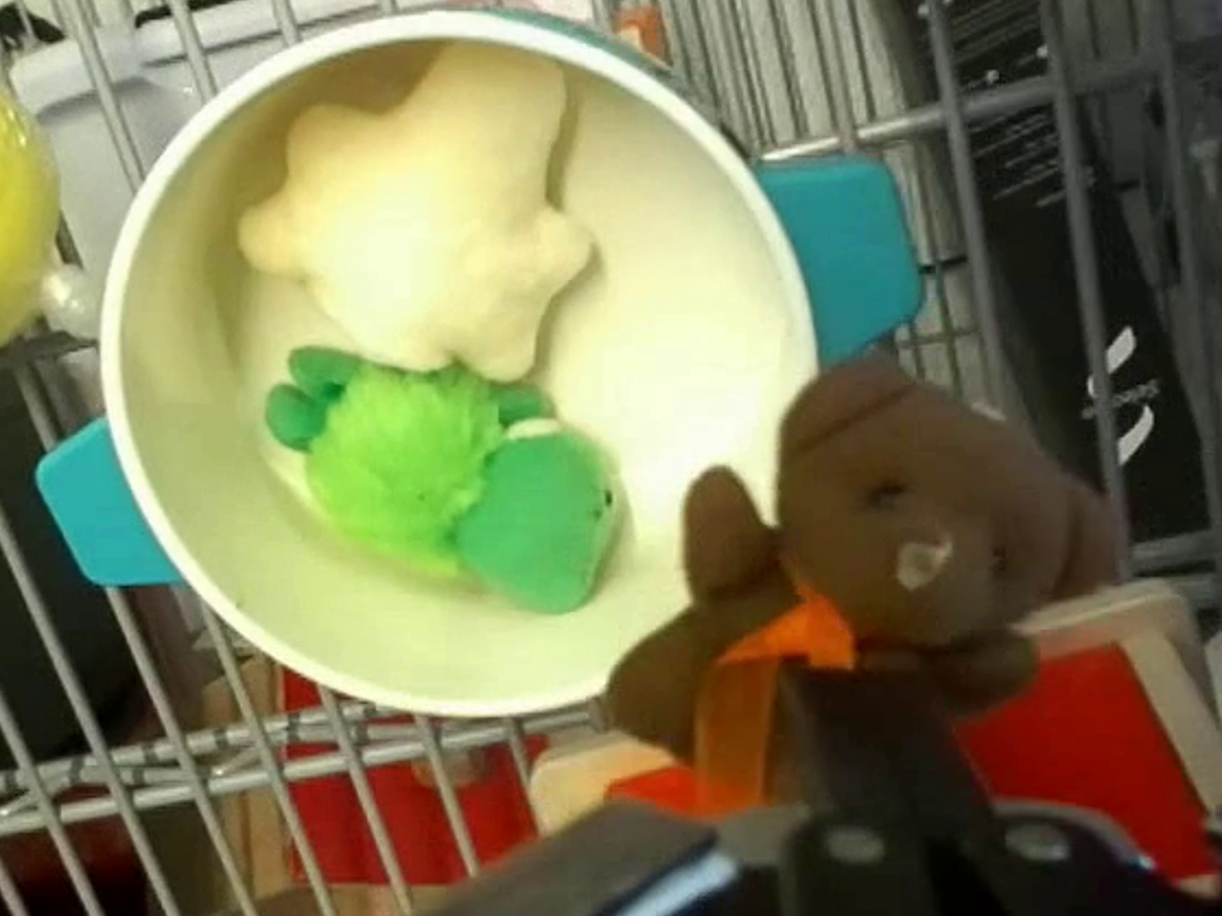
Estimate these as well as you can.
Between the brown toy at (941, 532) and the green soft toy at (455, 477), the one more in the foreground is the brown toy.
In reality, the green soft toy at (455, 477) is 4cm wide.
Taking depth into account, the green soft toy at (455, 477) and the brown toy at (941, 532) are 15cm apart.
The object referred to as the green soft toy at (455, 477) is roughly 7cm long.
